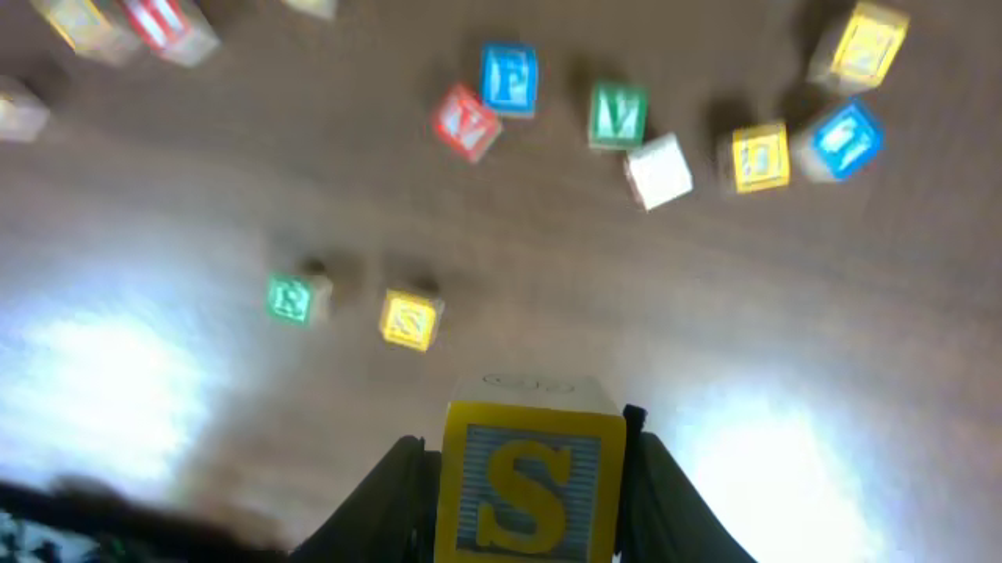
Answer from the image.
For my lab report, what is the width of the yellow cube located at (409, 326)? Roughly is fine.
4 centimetres
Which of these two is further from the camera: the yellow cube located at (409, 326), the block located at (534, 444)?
the yellow cube
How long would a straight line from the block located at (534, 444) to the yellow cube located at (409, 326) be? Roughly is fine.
28 centimetres
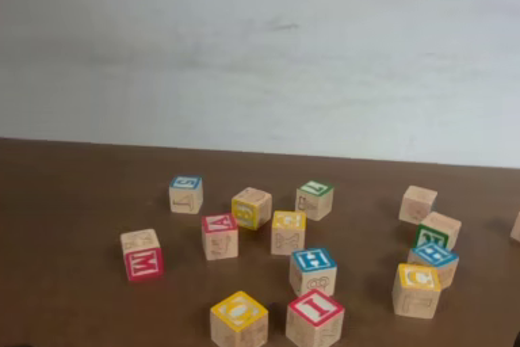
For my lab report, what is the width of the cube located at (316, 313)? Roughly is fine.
4 centimetres
